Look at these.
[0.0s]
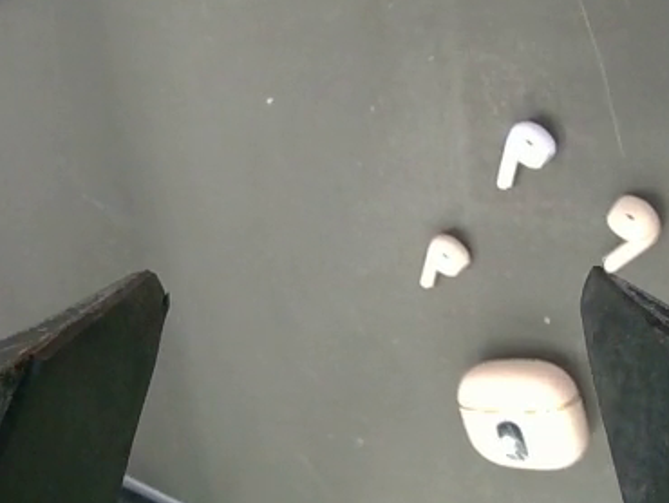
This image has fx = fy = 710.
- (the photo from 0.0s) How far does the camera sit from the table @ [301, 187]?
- around 35.6 cm
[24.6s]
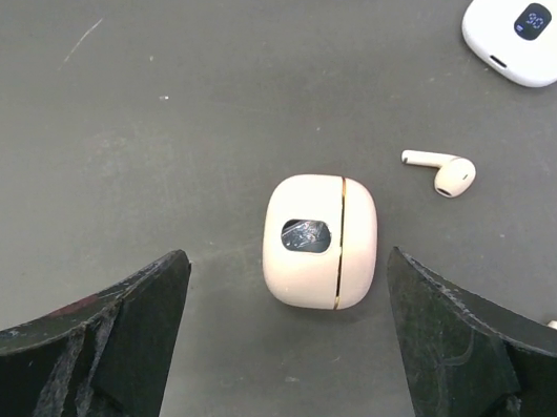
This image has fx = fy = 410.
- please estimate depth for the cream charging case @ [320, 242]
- around 15.5 cm
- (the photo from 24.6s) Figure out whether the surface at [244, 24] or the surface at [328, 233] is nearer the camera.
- the surface at [328, 233]
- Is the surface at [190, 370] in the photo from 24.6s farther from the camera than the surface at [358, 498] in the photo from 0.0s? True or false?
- false
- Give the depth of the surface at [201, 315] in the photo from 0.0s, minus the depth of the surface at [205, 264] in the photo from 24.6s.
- 26.8 cm
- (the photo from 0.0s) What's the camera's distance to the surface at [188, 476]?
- around 51.6 cm
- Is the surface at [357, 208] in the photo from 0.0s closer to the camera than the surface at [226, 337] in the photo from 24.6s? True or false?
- false
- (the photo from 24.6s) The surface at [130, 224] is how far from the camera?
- around 18.2 cm
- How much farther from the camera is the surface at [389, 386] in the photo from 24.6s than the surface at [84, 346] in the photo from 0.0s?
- 5.4 cm
